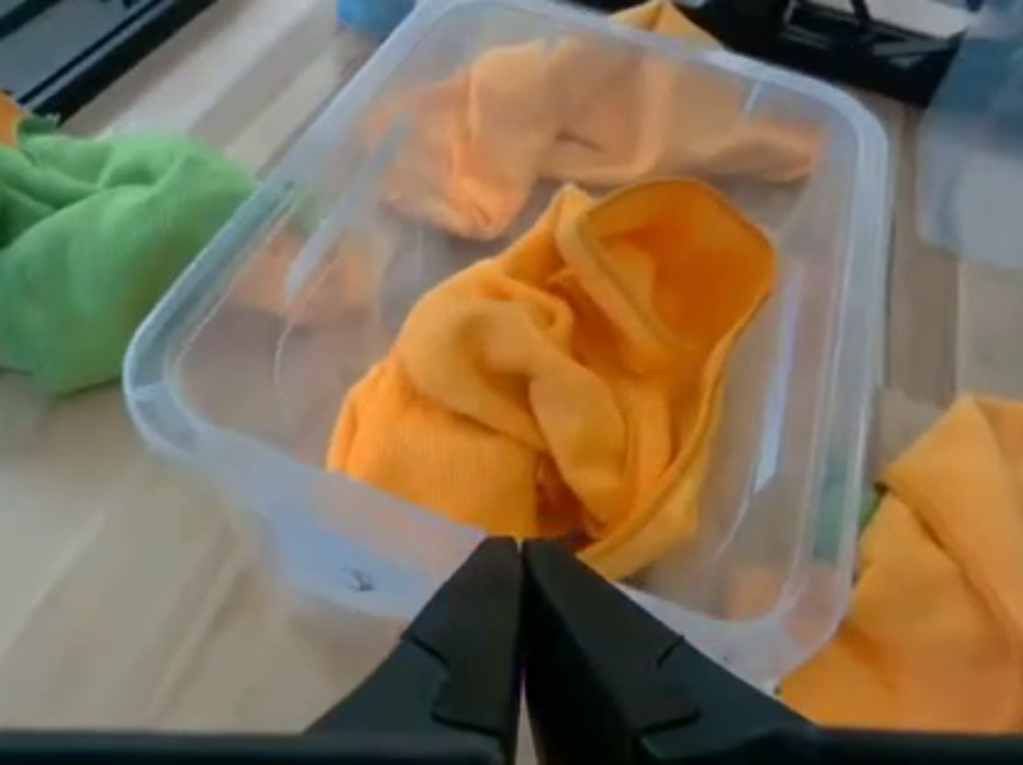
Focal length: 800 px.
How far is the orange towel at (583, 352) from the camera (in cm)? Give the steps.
Real size: about 12.3 cm
Edges: (428, 294), (720, 404)
Apparent size = sqrt((720 - 428)^2 + (404 - 294)^2) = 312 px
Depth = focal length * real size / apparent size = 800 * 12.3 / 312 = 31.5 cm
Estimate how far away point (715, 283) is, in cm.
33.5
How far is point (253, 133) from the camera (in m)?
0.495
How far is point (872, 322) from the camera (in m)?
0.245
